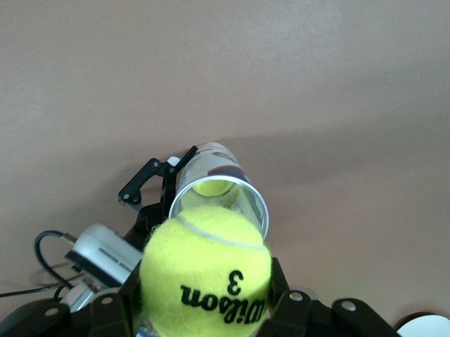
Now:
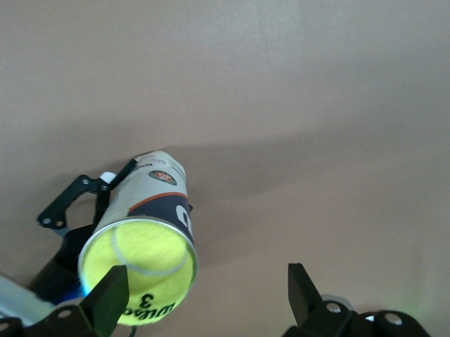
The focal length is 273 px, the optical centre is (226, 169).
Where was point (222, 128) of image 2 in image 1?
[270, 120]
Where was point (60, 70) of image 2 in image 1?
[130, 73]
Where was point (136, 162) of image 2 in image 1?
[197, 148]
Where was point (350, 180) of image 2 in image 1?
[397, 170]
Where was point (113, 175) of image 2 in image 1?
[178, 159]
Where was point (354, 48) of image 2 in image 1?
[396, 39]
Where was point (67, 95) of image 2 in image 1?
[135, 95]
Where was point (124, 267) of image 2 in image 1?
on the gripper
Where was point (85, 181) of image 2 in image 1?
[155, 163]
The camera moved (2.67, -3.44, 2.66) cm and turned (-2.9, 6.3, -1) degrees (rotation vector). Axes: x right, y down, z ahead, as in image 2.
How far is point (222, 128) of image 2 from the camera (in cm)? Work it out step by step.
In image 1: (270, 120)
Lens distortion: small
Corrected for the turn = (270, 120) rotated by (2.9, -6.3, 1) degrees = (241, 107)
Disparity in y = 107 - 128 = -21 px
Pixels from centre = 107 - 169 = -62 px
Depth = (focal length * move down - pixels from centre * move ahead) / disparity = (273 * (-3.44) - (-62) * 2.66) / (-21) = (-939.12 - (-164.92)) / (-21) = -774.2 / (-21) = 36.9 cm
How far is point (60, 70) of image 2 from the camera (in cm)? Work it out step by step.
In image 1: (130, 73)
Lens distortion: small
Corrected for the turn = (130, 73) rotated by (2.9, -6.3, 1) degrees = (94, 50)
Disparity in x = 94 - 60 = 34 px
Pixels from centre = 94 - 226 = -132 px
Depth = (focal length * move right - pixels from centre * move ahead) / disparity = (273 * 2.67 - (-132) * 2.66) / 34 = (728.91 - (-351.12)) / 34 = 1080.03 / 34 = 31.8 cm
